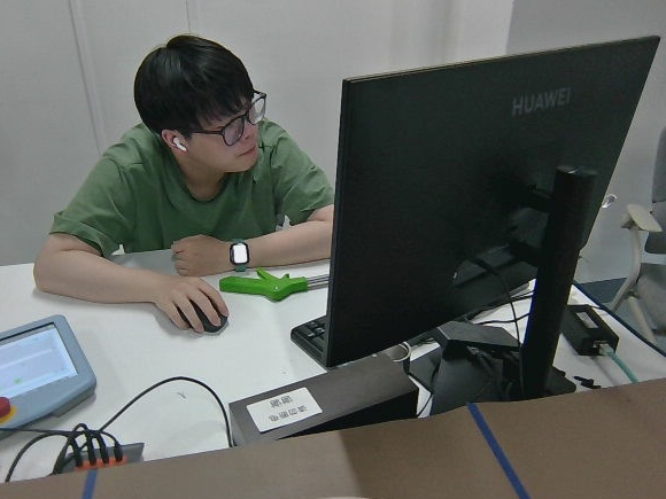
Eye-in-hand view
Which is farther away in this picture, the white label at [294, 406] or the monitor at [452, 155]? the white label
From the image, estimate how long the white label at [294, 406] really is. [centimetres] about 7.8 cm
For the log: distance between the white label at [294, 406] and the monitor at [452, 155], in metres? about 0.340 m
